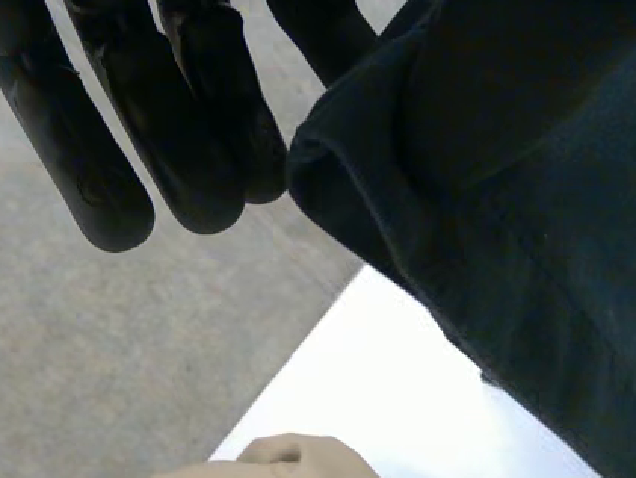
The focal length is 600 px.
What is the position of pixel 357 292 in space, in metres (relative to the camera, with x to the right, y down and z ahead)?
(0.052, 0.072, 0.806)

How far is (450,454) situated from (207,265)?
0.40m

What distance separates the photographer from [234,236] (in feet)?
2.55

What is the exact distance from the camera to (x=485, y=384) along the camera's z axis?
514mm

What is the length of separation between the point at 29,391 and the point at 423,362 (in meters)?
0.45

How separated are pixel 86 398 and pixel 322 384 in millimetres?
287

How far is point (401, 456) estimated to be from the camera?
20.57 inches

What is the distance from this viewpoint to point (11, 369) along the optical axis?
664 mm

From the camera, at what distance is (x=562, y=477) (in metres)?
0.41

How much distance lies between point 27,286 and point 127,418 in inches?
8.05

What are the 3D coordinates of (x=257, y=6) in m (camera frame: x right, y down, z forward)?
(-0.080, -0.305, 0.775)

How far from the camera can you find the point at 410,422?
0.55 meters

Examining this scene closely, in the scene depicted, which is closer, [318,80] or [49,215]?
[49,215]

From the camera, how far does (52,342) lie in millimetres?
683

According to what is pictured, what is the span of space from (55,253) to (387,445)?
432mm

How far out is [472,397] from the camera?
1.689ft

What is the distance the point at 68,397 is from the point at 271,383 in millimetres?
259

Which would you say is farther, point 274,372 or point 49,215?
point 274,372

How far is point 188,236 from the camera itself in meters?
0.75

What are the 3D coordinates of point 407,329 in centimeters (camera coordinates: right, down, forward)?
(9.6, 9.8, 65.7)

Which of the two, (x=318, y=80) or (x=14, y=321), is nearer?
(x=14, y=321)
